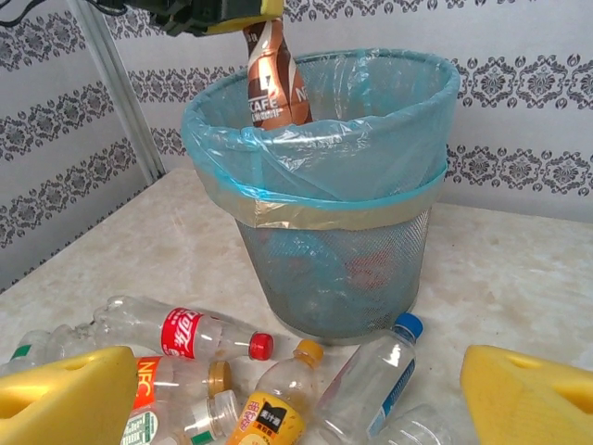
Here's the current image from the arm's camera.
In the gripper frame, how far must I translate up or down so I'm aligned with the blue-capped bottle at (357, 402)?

down by 23.4 cm

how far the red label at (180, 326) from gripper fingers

around 36.8 cm

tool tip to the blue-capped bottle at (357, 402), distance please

around 29.7 cm

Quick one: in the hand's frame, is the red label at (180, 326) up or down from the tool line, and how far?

down by 21.8 cm

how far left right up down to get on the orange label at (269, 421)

left by 2.5 cm, down by 22.6 cm

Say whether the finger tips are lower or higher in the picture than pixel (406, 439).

higher

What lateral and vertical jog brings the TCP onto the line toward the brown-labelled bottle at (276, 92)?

left by 1.8 cm, up by 3.8 cm

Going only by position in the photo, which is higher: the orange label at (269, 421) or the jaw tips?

the jaw tips

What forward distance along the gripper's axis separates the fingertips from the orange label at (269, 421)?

around 14.8 cm

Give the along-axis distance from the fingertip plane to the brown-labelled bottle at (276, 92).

around 28.3 cm

